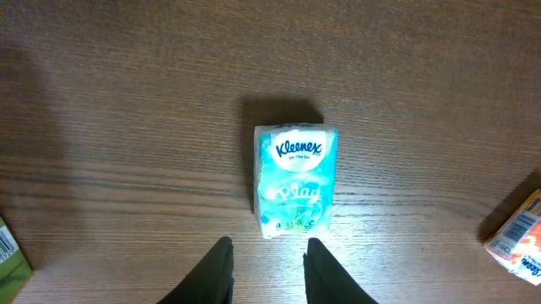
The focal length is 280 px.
I need to know whether the teal Kleenex tissue pack @ 295,179 is less than 4cm from the hand's fingertips. (Y/N)
N
How far away is the orange packet @ 517,236 from the hand's fingertips, in cm?
27.3
